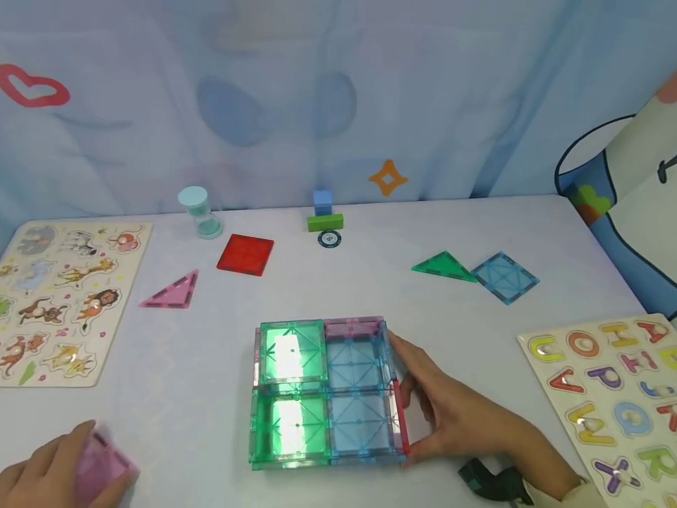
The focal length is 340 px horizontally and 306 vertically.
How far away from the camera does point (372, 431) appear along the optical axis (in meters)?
0.411

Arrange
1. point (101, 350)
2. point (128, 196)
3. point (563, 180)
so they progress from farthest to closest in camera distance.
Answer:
point (563, 180)
point (128, 196)
point (101, 350)

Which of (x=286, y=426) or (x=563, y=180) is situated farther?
(x=563, y=180)

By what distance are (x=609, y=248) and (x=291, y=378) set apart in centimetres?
55.2

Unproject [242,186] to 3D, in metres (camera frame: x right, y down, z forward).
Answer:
(-0.165, -0.130, 0.572)

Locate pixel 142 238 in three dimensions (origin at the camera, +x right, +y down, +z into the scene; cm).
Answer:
(-33.6, -3.0, 56.0)

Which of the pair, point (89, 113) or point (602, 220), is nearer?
point (89, 113)

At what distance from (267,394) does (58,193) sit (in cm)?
49.9

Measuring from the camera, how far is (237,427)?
0.406 meters

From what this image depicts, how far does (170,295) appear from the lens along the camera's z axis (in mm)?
499

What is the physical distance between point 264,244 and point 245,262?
4.7cm

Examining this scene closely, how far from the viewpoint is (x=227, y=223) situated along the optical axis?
58.9cm

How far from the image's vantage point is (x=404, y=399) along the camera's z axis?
423 mm

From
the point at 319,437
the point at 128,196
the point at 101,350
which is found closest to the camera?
the point at 319,437

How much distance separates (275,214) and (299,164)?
0.116 metres

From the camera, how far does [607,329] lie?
1.604ft

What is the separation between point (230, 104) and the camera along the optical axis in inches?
17.21

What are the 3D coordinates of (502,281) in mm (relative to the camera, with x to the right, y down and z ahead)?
(249, 46, 530)

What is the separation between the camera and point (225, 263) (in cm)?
53.7

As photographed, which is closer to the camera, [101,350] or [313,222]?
[101,350]

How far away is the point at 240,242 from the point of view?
0.559 metres

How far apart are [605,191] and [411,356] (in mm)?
497

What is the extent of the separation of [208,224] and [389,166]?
1.045ft
